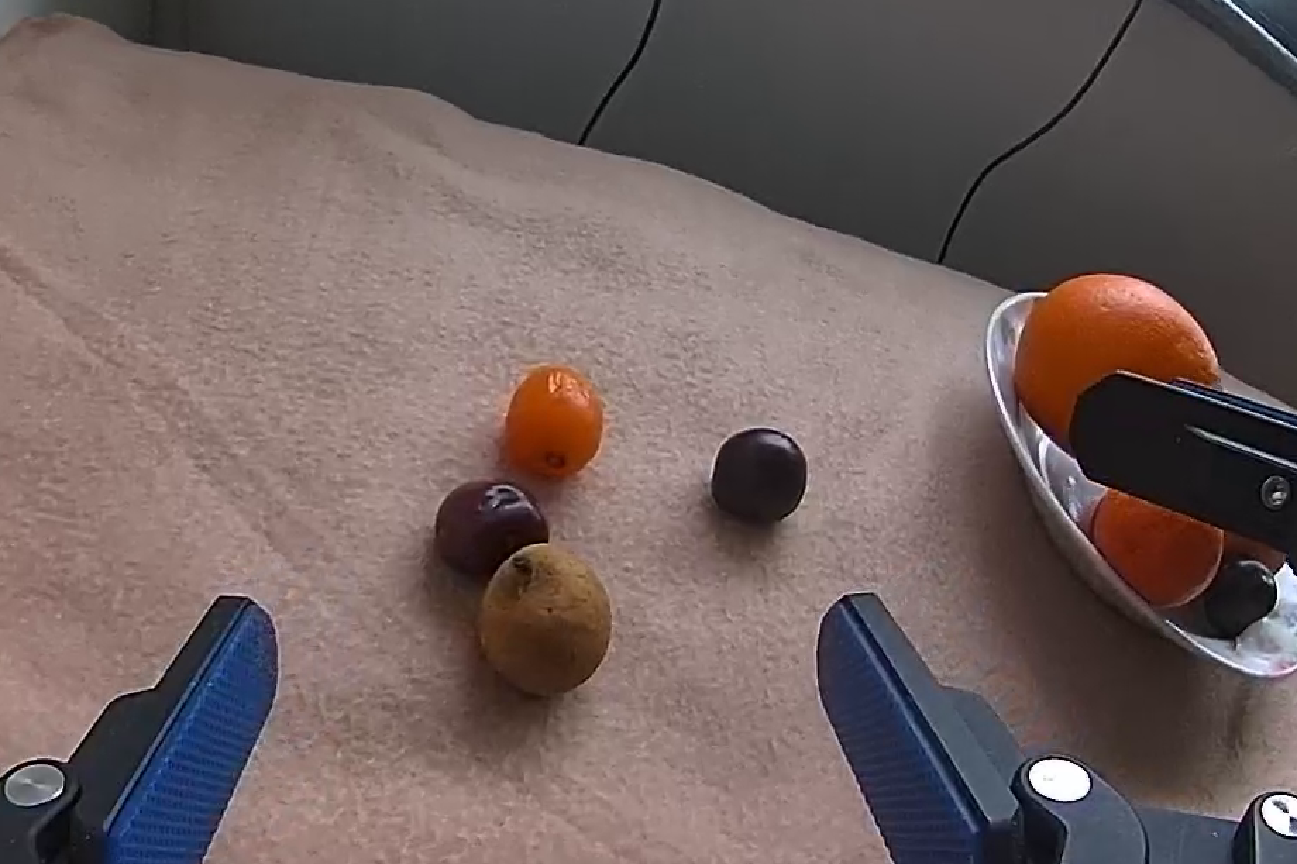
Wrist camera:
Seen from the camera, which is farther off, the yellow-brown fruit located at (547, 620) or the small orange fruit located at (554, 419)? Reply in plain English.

Comparing the yellow-brown fruit located at (547, 620) with the small orange fruit located at (554, 419), the object at greater depth is the small orange fruit.

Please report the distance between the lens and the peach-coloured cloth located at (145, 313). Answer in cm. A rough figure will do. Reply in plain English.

In this image, the depth of the peach-coloured cloth located at (145, 313) is roughly 21cm.

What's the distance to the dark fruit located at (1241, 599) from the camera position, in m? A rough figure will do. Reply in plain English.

The camera is separated from the dark fruit located at (1241, 599) by 0.21m.

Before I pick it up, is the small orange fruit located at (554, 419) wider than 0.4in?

Yes

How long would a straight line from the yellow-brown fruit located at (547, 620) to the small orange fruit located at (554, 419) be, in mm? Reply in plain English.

In the real scene, the yellow-brown fruit located at (547, 620) and the small orange fruit located at (554, 419) are separated by 58mm, point to point.

